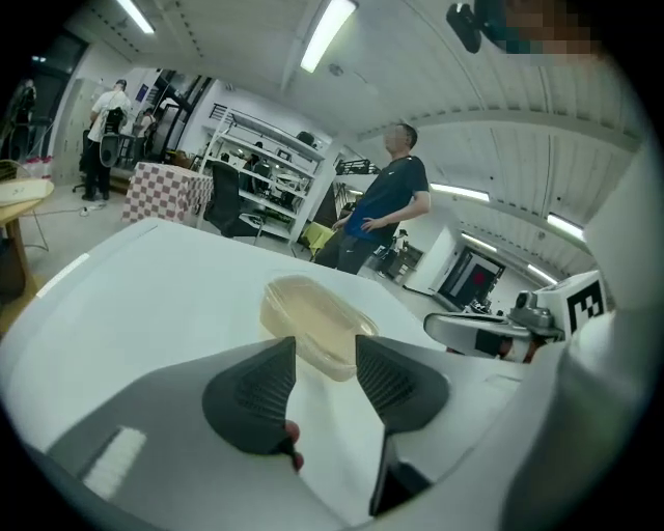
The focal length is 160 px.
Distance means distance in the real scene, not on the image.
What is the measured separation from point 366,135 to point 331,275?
3756mm

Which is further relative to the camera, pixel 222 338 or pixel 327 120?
pixel 327 120

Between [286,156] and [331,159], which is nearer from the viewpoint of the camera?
[286,156]

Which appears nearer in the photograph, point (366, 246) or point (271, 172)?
point (366, 246)

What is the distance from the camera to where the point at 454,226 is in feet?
15.153

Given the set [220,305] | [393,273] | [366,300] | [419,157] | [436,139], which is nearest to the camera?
[220,305]

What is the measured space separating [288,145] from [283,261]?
3.355 m

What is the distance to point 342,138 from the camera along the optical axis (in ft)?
10.050

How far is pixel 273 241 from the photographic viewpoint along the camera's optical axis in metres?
3.003

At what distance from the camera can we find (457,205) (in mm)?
3674

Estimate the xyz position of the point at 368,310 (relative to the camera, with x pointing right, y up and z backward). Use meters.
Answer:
(0.108, -0.134, -0.417)

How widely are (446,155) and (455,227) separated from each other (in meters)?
3.528

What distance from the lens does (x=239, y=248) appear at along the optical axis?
35.5 centimetres

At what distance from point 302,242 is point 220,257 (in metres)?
3.529

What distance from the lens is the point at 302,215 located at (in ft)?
11.188

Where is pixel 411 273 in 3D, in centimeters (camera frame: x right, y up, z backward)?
(271.3, -36.3, -487.0)

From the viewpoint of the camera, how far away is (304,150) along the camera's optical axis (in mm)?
2700

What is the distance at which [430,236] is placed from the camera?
4652 millimetres

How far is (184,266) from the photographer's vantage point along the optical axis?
0.218 metres

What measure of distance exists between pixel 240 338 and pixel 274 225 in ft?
11.530

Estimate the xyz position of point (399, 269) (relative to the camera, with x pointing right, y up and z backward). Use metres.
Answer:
(2.453, -0.236, -5.217)

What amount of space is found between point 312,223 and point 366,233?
90.38 inches

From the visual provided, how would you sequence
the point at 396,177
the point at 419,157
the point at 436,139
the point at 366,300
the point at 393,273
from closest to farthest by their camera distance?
the point at 366,300 → the point at 396,177 → the point at 436,139 → the point at 419,157 → the point at 393,273
